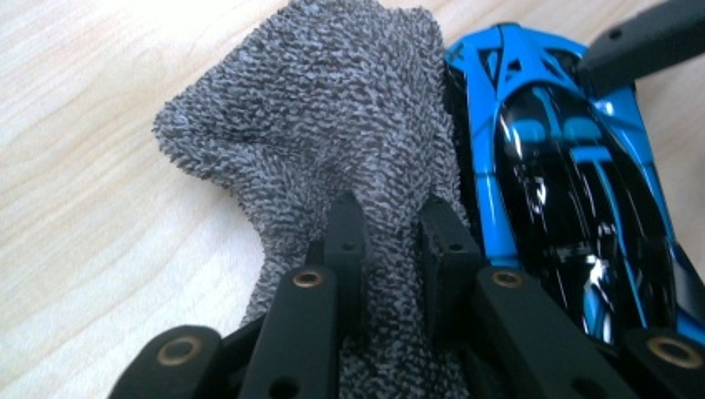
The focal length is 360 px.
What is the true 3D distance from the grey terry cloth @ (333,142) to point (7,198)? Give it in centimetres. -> About 11.0 cm
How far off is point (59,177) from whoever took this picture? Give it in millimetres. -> About 119 mm
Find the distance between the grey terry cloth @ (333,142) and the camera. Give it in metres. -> About 0.091 m
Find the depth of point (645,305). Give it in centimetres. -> About 9.2 cm
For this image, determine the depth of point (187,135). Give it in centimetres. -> About 9.0 cm
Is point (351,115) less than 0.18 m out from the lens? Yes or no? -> Yes
